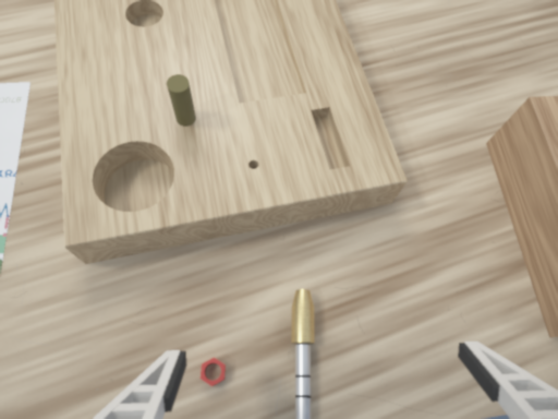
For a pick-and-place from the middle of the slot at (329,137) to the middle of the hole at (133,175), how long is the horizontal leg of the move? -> About 9.0 centimeters.
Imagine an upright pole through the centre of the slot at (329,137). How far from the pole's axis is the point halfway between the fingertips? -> About 9.8 centimeters.
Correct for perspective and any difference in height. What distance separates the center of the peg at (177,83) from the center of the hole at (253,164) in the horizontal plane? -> About 4.0 centimeters.
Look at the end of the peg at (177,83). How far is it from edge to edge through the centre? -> About 0.9 centimeters.
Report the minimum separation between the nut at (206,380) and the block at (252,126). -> About 5.3 centimeters.
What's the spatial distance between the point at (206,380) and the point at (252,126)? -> About 11.2 centimeters.
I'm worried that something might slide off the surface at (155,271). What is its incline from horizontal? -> About 0 degrees.
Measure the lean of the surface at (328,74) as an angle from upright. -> About 90 degrees.
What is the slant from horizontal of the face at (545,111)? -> About 0 degrees.
